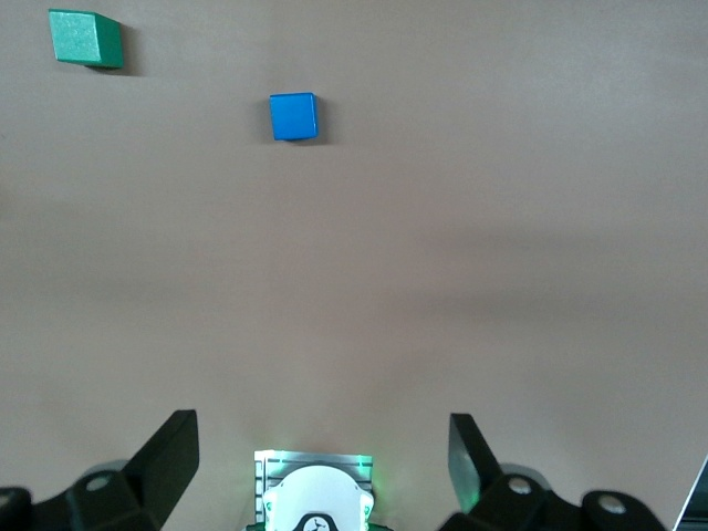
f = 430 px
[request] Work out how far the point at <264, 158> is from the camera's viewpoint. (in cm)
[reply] ~55.2 cm.
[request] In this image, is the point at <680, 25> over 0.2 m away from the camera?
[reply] Yep.
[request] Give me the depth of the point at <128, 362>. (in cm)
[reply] ~65.0 cm.
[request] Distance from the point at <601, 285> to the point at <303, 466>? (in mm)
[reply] ~552 mm.
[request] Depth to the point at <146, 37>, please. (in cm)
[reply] ~50.2 cm.
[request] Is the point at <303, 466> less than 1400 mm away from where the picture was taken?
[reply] Yep.
